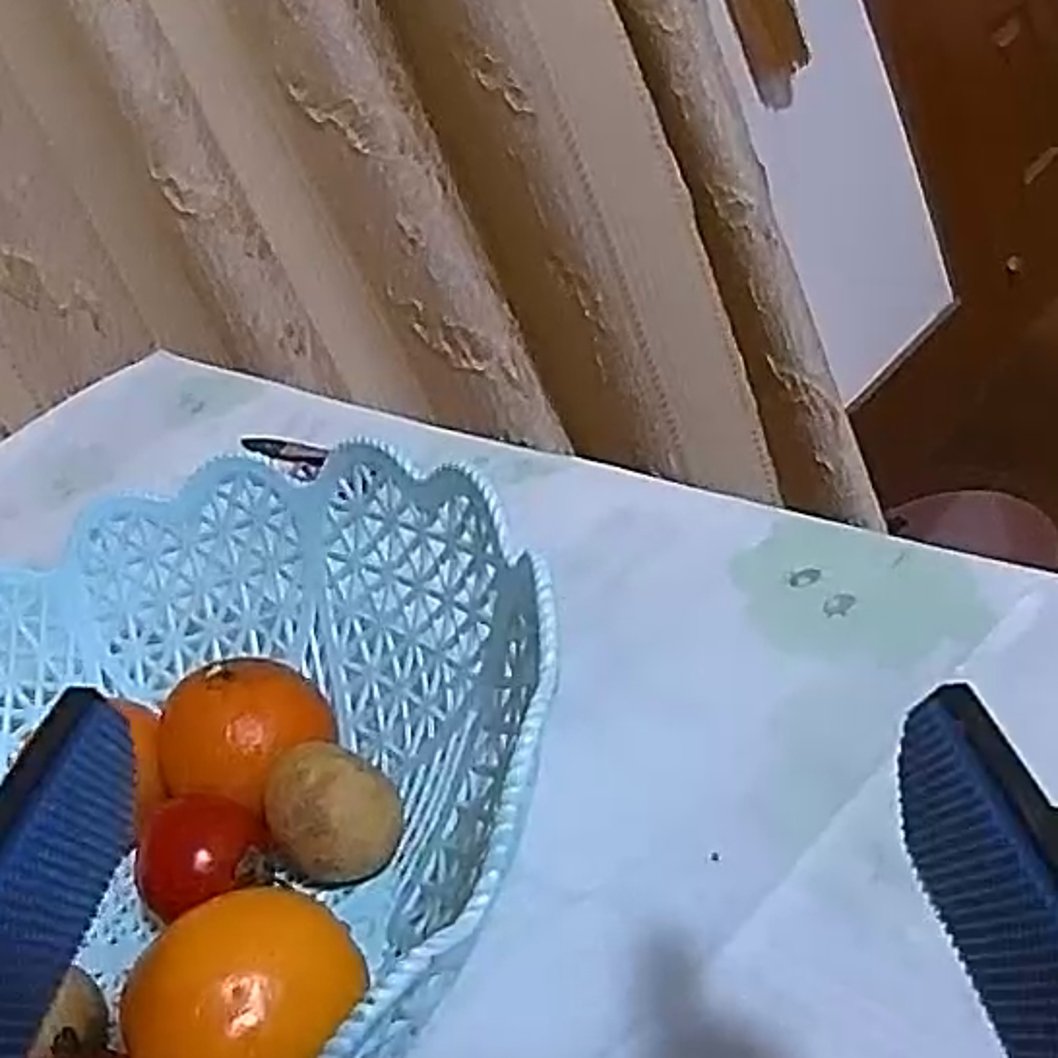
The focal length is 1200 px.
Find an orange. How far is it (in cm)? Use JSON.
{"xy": [233, 1000], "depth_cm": 16.2}
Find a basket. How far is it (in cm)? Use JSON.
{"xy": [374, 572], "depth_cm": 25.7}
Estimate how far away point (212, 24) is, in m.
0.79
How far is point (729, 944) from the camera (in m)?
0.17
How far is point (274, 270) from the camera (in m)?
0.83
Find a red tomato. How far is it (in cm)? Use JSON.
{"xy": [202, 841], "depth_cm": 20.8}
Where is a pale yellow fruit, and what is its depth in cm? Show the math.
Location: (330, 807)
Edge pixels: (277, 761), (383, 867)
Size in pixels = √((383 - 277)² + (867 - 761)²) = 150 px
Real size ≈ 2.8 cm
Distance = focal length × real size / size in pixels = 1200 × 2.8 / 150 = 22.4 cm
